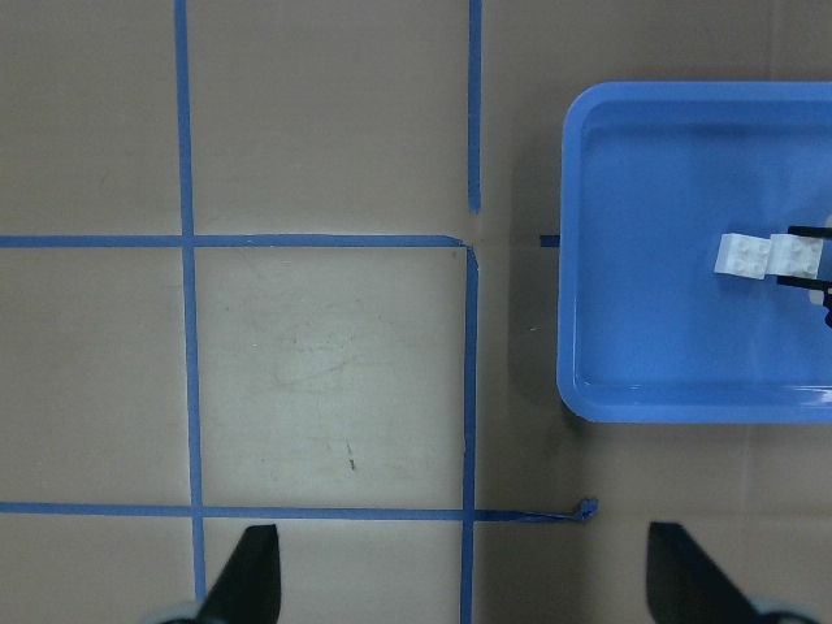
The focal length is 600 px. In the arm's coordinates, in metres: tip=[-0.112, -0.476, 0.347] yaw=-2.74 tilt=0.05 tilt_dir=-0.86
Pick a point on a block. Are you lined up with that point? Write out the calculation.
Block: pixel (744, 254)
Going straight down, the gripper lands at: (444, 354)
Error right in the image ≈ 0.240 m
Error up in the image ≈ 0.081 m
Image right, in the arm's axes = (cos(yaw), sin(yaw)) = (cos(-2.74), sin(-2.74)) = (-0.920, -0.391)
Image up, in the arm's axes = (-sin(yaw), cos(yaw)) = (0.391, -0.920)
Move = error right · image right + error up · image up = 0.240 · (-0.920, -0.391) + 0.081 · (0.391, -0.920) = (-0.189, -0.168) m
New position = tip + move = (-0.112, -0.476) + (-0.189, -0.168) = (-0.301, -0.644) m
Distance to move = √((-0.189)² + (-0.168)²) = 0.253 m
Lined up (within 0.02 m)? 0.253 ≥ 0.02, so no
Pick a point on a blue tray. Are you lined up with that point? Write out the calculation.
Blue tray: pixel (674, 165)
Going straight down, the gripper lands at: (444, 354)
Error right in the image ≈ 0.190 m
Error up in the image ≈ 0.155 m
Image right, in the arm's axes = (cos(yaw), sin(yaw)) = (cos(-2.74), sin(-2.74)) = (-0.920, -0.391)
Image up, in the arm's axes = (-sin(yaw), cos(yaw)) = (0.391, -0.920)
Move = error right · image right + error up · image up = 0.190 · (-0.920, -0.391) + 0.155 · (0.391, -0.920) = (-0.114, -0.217) m
New position = tip + move = (-0.112, -0.476) + (-0.114, -0.217) = (-0.226, -0.693) m
Distance to move = √((-0.114)² + (-0.217)²) = 0.245 m
Lined up (within 0.02 m)? 0.245 ≥ 0.02, so no
